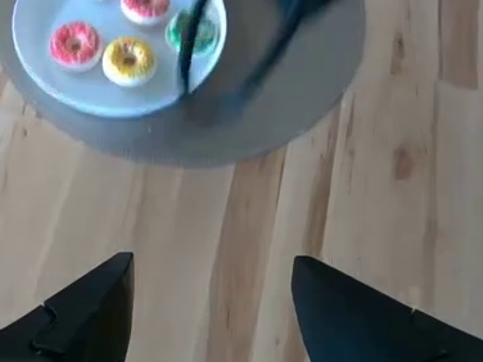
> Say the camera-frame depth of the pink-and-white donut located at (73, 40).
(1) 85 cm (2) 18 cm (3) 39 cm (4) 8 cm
3
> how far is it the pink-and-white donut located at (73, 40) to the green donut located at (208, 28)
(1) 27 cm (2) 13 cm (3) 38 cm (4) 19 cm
2
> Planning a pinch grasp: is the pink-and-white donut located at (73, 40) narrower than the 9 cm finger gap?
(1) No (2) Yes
2
